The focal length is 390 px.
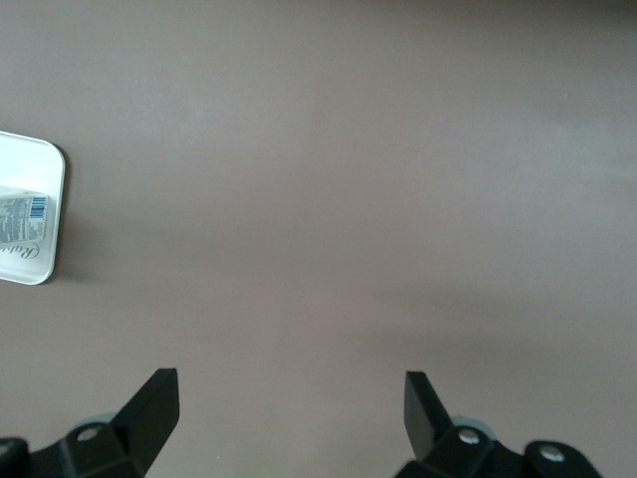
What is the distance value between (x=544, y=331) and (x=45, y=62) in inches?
33.27

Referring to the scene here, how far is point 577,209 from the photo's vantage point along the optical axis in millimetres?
571

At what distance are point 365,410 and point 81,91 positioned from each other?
0.648 metres

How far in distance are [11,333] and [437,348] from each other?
67.3 centimetres

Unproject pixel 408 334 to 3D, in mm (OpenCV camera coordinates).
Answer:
(137, 146, 601)

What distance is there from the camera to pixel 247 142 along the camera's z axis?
559 mm

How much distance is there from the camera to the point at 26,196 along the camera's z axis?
0.538 meters

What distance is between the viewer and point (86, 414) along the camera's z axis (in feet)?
2.047

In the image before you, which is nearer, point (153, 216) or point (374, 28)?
point (374, 28)

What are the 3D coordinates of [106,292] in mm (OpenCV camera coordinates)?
(-332, 80, 594)

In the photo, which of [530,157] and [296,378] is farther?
[296,378]

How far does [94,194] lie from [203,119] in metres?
0.201

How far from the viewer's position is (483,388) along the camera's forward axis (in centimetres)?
61.4

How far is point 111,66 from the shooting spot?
0.545 metres

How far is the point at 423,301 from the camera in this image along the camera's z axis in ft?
1.946

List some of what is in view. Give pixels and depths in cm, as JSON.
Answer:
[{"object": "milk", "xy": [20, 224], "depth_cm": 53.6}]

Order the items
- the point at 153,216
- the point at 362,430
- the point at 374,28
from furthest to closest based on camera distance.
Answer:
the point at 362,430, the point at 153,216, the point at 374,28

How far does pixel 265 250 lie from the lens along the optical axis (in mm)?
583
